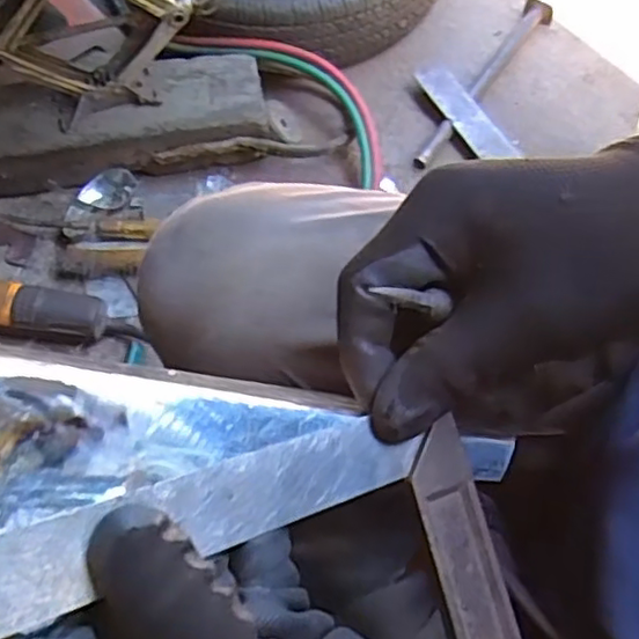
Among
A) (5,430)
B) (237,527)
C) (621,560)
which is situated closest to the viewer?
(5,430)

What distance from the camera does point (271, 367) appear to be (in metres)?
0.365

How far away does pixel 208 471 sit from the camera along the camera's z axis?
240 millimetres

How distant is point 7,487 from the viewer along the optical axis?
20.8 centimetres

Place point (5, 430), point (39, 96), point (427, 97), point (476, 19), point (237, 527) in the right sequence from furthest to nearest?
point (476, 19), point (427, 97), point (39, 96), point (237, 527), point (5, 430)

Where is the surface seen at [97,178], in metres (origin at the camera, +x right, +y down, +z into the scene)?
(-0.304, -0.195, 0.956)

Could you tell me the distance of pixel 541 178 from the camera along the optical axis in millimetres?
255

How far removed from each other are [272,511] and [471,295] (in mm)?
102

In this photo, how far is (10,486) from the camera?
209 millimetres

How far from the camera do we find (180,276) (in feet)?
1.178

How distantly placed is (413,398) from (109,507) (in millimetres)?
111

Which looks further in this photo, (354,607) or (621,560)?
(354,607)

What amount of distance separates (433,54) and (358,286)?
0.975 metres

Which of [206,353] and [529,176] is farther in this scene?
[206,353]

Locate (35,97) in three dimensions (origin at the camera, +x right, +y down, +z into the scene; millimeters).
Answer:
(-380, -297, 918)

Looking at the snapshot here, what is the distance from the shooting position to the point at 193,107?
945mm

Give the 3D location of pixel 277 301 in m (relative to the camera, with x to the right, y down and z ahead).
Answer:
(-0.021, -0.010, 0.354)

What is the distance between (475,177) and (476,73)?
916mm

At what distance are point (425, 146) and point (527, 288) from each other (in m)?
0.811

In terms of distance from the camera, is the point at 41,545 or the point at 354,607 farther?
the point at 354,607

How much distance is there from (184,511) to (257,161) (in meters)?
0.809

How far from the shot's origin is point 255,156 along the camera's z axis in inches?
38.47

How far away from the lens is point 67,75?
34.86 inches
